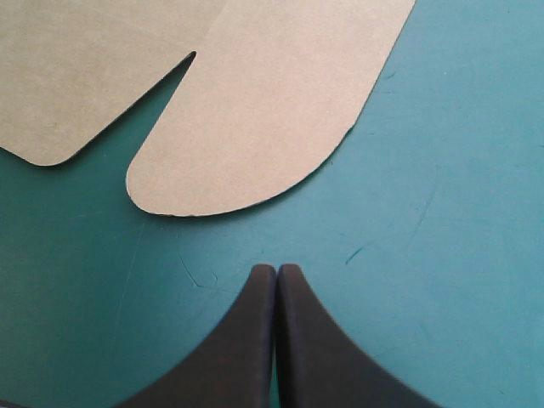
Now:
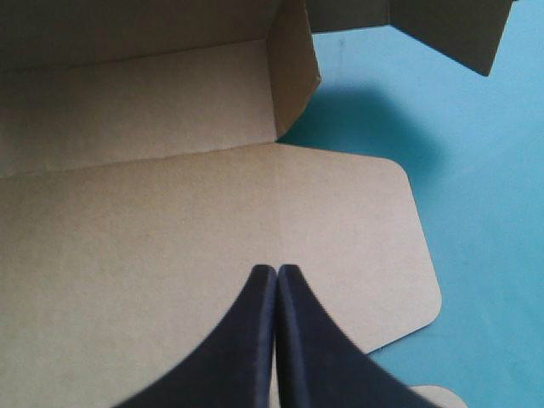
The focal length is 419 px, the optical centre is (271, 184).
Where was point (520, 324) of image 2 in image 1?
out of view
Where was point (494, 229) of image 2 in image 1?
out of view
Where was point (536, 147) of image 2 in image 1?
out of view
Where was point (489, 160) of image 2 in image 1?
out of view
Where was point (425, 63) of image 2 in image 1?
out of view
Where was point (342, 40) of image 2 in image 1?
out of view
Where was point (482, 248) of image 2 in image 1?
out of view
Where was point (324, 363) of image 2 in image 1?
on the gripper
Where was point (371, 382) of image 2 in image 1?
on the gripper
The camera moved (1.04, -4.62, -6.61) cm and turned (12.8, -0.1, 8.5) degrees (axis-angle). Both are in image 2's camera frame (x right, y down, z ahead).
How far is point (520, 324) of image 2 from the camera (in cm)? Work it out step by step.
In image 1: out of view, so can't triangulate
Depth ~ 27.0 cm
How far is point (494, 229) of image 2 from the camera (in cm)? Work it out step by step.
In image 1: out of view, so can't triangulate
Depth ~ 30.2 cm
